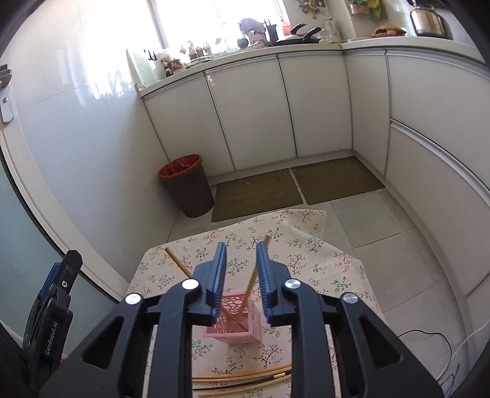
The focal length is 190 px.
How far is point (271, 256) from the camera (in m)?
0.433
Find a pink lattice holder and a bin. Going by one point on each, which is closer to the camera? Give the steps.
Pink lattice holder: pixel (232, 300), depth ≈ 28.4 cm
Bin: pixel (182, 177), depth ≈ 90.4 cm
Depths: 28.4 < 90.4
Answer: pink lattice holder
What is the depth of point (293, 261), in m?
0.407
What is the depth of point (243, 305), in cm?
26.0
